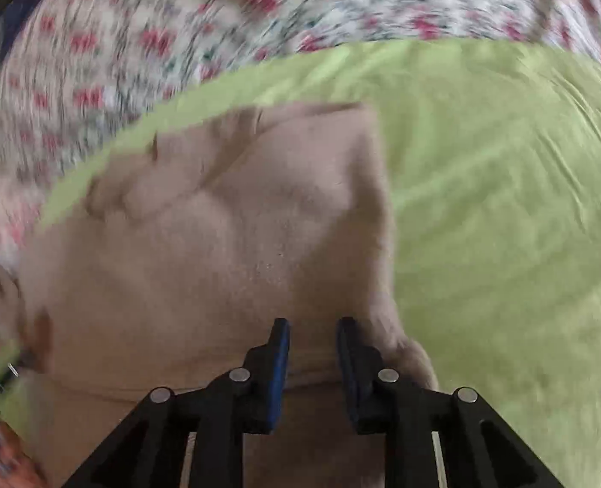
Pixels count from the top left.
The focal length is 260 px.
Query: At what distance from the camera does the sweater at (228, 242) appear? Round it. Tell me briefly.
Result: About 16 cm.
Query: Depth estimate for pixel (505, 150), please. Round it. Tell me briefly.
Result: Its depth is about 13 cm.
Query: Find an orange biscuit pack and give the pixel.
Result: This photo doesn't show any orange biscuit pack.
